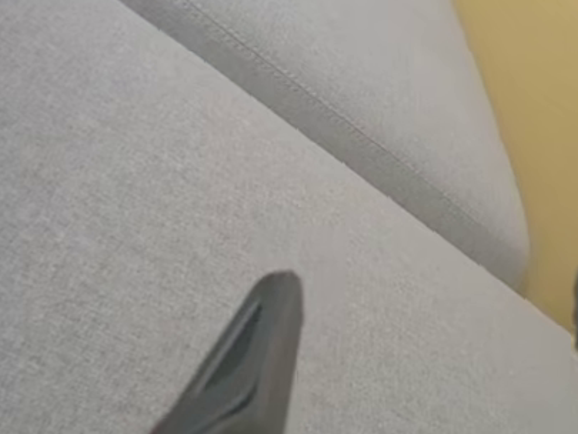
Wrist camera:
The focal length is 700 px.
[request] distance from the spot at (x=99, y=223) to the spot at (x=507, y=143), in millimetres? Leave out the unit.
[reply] 843
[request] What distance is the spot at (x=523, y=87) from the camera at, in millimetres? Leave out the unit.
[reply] 1072
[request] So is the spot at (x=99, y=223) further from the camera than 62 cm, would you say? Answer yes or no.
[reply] no
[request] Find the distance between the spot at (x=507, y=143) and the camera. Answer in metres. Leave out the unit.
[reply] 1.023
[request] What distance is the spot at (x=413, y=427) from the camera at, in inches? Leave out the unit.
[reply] 12.8
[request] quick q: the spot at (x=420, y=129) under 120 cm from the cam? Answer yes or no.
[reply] yes
